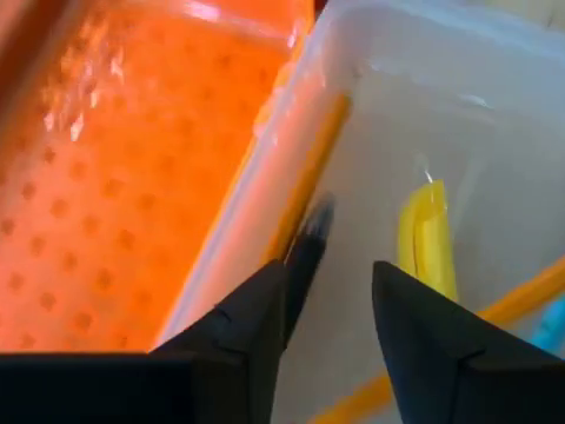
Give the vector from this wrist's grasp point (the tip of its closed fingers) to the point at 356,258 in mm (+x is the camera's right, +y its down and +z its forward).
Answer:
(10, -4, 20)

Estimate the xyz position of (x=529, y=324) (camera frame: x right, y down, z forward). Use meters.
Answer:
(0.073, 0.033, 0.108)

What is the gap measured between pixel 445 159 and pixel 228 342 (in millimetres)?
105

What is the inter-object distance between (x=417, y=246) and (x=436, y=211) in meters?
0.012

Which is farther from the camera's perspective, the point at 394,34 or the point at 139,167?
the point at 139,167

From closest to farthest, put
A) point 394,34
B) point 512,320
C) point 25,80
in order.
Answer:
1. point 512,320
2. point 394,34
3. point 25,80

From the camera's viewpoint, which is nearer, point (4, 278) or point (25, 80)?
point (4, 278)

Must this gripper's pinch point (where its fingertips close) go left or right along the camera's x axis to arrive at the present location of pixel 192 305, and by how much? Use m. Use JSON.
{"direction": "left", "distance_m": 0.039}

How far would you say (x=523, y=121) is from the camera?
13.1 centimetres

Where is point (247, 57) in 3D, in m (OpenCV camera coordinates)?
(-0.014, -0.063, 0.156)

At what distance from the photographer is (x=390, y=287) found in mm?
87

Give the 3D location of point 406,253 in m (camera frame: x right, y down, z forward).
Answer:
(0.038, 0.013, 0.114)

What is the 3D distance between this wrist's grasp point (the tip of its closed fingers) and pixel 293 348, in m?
0.033

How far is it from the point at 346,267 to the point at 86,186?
0.108 m

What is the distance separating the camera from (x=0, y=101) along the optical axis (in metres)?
0.171

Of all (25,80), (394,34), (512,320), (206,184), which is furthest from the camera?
(25,80)

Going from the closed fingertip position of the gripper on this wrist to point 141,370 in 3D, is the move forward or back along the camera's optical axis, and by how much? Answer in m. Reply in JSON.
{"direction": "back", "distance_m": 0.074}

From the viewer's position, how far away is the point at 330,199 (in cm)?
12.9

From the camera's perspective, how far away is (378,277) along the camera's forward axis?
9.8 cm

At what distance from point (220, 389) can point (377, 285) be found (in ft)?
0.201

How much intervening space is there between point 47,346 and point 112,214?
53 mm

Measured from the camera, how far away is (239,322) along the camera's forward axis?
70 millimetres

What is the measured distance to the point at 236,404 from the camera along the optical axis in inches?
2.15

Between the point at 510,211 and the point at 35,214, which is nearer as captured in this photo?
the point at 510,211

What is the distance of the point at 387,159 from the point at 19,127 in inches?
6.11

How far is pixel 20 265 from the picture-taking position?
15.2 centimetres

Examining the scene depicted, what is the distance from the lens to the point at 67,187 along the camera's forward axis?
0.514ft
